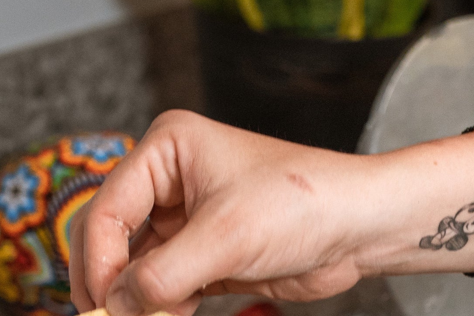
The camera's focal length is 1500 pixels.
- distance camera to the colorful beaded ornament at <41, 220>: 89.1 centimetres
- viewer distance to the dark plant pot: 93.1 centimetres
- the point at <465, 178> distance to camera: 68.5 centimetres
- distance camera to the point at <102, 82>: 106.8 centimetres
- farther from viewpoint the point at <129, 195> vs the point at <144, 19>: the point at <144, 19>
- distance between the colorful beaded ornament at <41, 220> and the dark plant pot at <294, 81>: 18.2 centimetres
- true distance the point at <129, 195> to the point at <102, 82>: 42.4 centimetres
